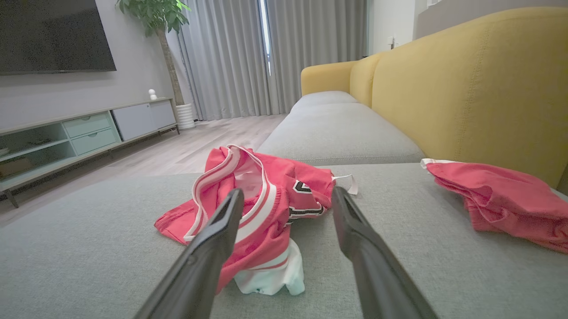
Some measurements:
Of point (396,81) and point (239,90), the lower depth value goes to point (396,81).
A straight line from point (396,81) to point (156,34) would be 353 centimeters long.
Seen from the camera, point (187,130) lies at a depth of 327 centimeters.
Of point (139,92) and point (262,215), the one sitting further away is point (139,92).
